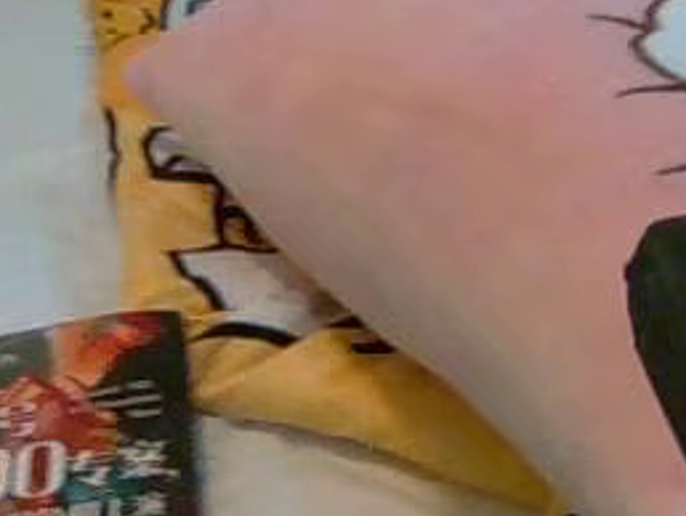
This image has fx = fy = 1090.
Query: Is the spot at pixel column 650, row 3 at less than 49 centimeters from the camera?
A: No
B: Yes
Result: B
Query: distance from camera to the spot at pixel column 416, row 155?
A: 30 centimeters
B: 15 centimeters
Result: A
Query: How far into the scene is the spot at pixel column 105, row 504, counting from the camera?
A: 20 centimeters
B: 35 centimeters
Result: B
Query: Is the spot at pixel column 570, row 147 more in the foreground than the spot at pixel column 168, row 166?
A: Yes
B: No
Result: A
Query: Which one is deeper in the image, the spot at pixel column 312, row 70 or the spot at pixel column 533, row 14?
A: the spot at pixel column 312, row 70
B: the spot at pixel column 533, row 14
Result: A
